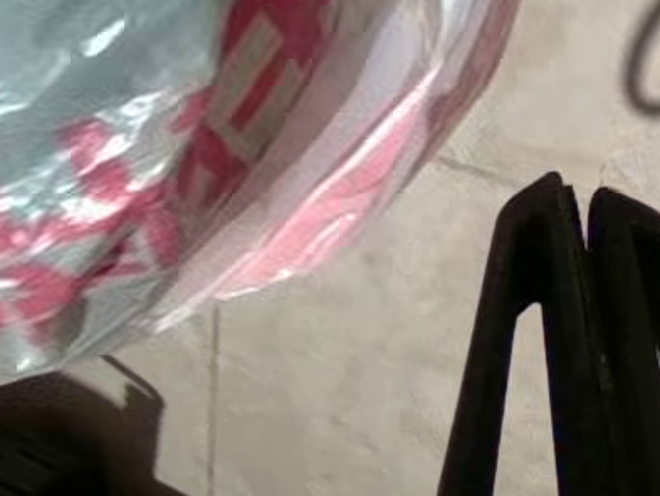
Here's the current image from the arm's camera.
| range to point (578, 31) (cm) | 39 |
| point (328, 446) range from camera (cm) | 54 |
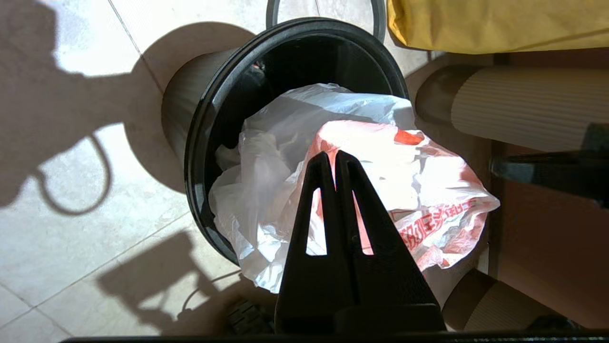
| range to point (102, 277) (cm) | 49 |
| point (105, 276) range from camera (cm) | 49 |
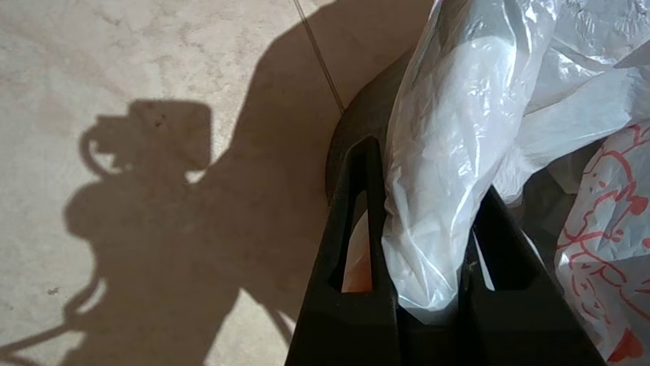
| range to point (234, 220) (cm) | 35 |
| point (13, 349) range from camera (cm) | 33 |
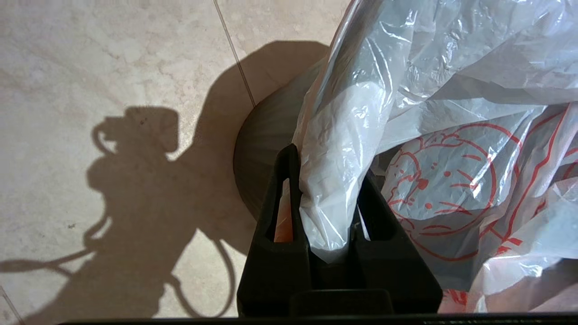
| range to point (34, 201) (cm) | 29 |
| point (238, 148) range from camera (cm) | 34 |
